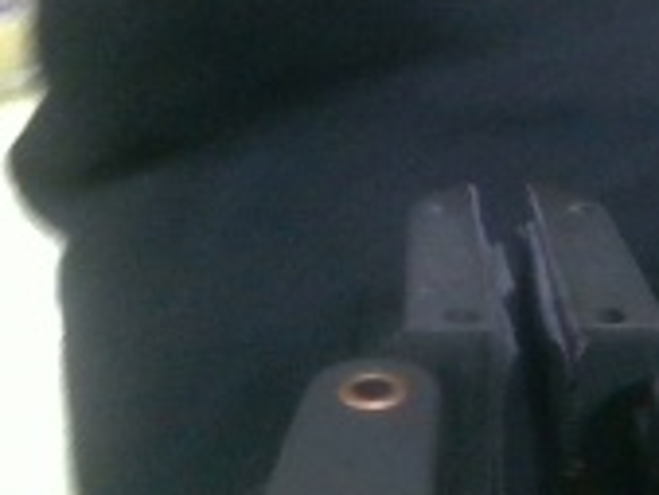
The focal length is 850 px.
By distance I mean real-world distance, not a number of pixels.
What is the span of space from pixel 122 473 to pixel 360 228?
0.136ft

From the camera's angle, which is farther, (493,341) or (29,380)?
(29,380)

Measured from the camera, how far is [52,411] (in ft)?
0.471

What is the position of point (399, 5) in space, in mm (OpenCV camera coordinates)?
(9, -30, 105)

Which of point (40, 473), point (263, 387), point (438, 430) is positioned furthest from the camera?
point (40, 473)

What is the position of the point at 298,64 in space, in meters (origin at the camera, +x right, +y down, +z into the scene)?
(-0.004, -0.023, 0.108)

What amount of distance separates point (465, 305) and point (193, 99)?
0.156 ft

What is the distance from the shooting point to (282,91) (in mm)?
112

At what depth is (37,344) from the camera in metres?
0.146

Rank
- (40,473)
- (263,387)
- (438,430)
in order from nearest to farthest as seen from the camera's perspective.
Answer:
(438,430) < (263,387) < (40,473)

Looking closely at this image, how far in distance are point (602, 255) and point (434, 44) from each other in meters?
0.040

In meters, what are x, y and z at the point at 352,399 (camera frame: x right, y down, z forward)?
(0.002, 0.013, 0.073)

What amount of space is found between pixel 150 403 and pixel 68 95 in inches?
1.55

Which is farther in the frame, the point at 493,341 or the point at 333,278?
the point at 333,278

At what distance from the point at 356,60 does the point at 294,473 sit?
62mm

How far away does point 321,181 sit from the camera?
115mm

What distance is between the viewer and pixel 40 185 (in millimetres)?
119

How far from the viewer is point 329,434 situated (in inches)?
2.69

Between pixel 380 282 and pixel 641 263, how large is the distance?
37 mm

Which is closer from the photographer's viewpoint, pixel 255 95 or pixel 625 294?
pixel 625 294

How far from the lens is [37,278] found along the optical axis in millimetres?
147

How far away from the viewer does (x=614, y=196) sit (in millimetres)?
116

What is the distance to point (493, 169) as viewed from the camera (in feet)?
0.381
